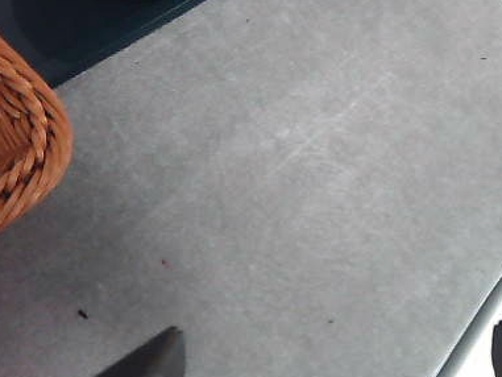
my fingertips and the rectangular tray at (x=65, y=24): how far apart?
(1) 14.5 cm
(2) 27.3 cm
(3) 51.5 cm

2

